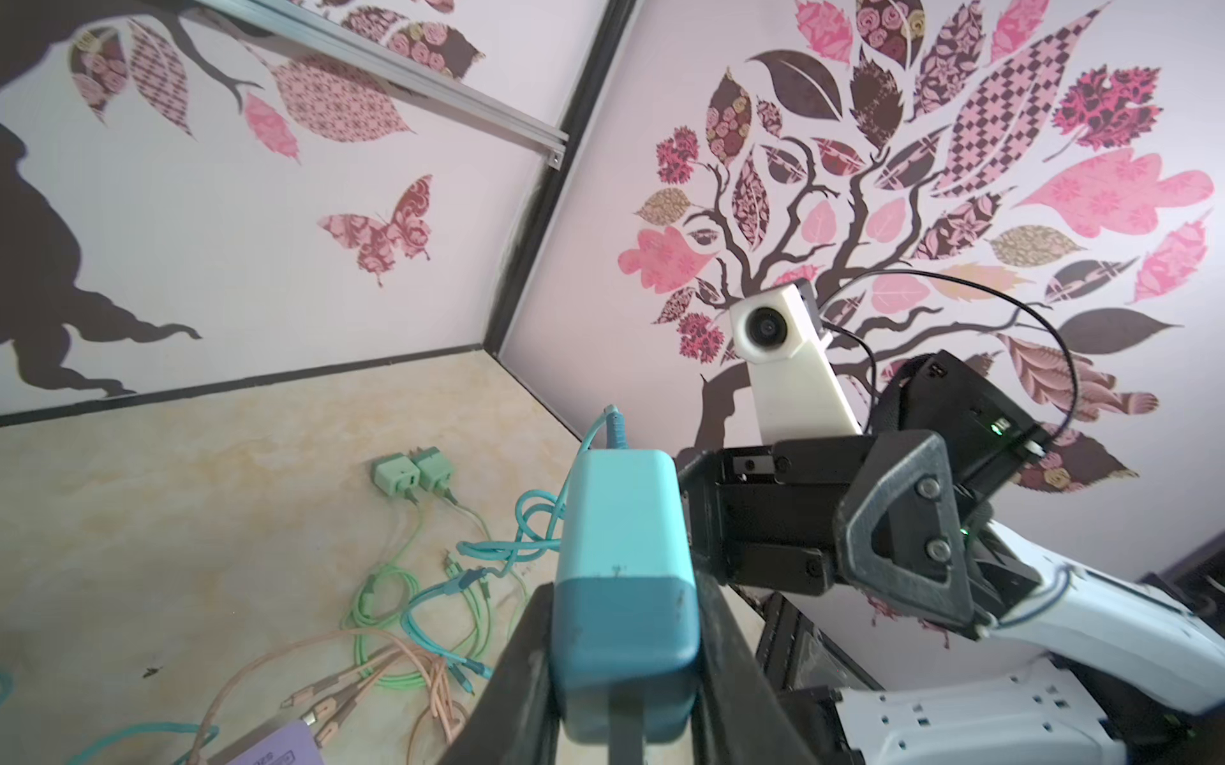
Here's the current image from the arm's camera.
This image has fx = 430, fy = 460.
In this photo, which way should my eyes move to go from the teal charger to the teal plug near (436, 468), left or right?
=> left
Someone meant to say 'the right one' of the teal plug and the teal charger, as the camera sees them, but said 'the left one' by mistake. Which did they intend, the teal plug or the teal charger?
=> the teal charger
